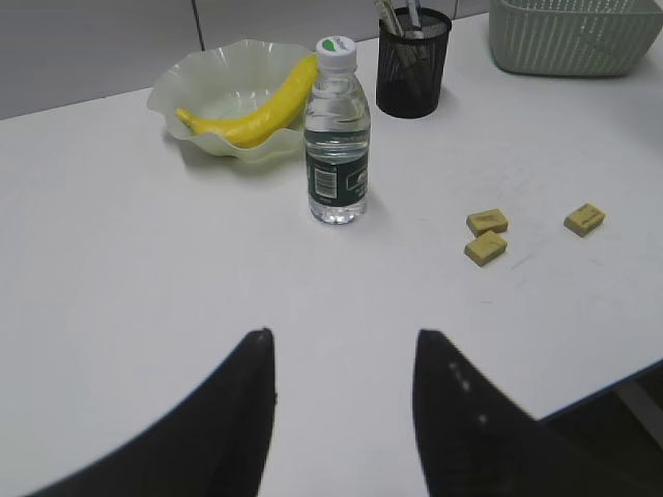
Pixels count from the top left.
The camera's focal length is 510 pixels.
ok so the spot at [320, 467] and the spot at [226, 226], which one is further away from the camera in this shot the spot at [226, 226]
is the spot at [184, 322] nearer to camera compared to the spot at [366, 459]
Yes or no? no
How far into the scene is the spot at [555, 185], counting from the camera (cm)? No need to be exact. 53 centimetres
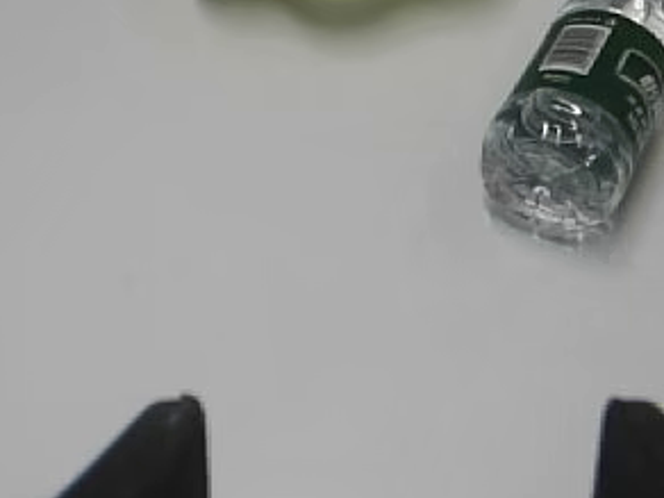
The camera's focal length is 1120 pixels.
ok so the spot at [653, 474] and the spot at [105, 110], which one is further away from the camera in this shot the spot at [105, 110]
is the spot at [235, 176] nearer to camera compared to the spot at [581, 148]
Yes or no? no
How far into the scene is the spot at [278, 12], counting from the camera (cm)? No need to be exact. 56 centimetres
